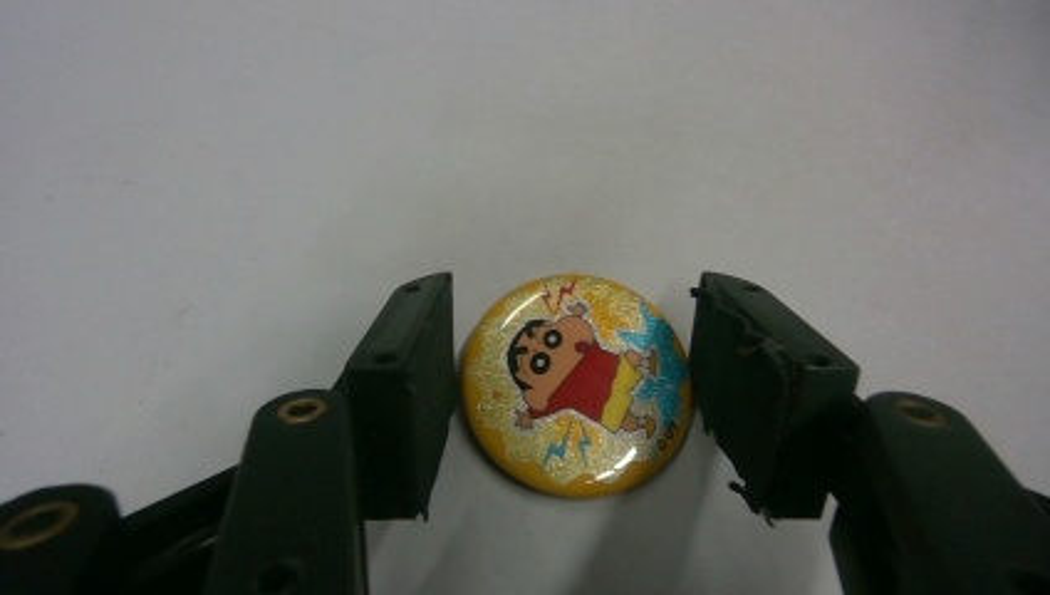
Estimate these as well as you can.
For a two-finger grasp, how wide is the round yellow badge seen at (578, 427)? (in cm) 4.4 cm, roughly.
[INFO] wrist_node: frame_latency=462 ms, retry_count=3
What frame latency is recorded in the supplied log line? 462 ms
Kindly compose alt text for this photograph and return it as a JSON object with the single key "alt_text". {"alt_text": "A yellow cartoon badge lying on a pale surface between two dark gripper jaws."}
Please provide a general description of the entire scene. Two dark gripper jaws extend from the lower corners of the photograph, one on either side of a glossy badge bearing a cartoon character in a red top and yellow shorts. The badge rests on a plain, pale grey surface. No other distinct objects are visible.
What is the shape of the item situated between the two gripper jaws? Round, like a disc.
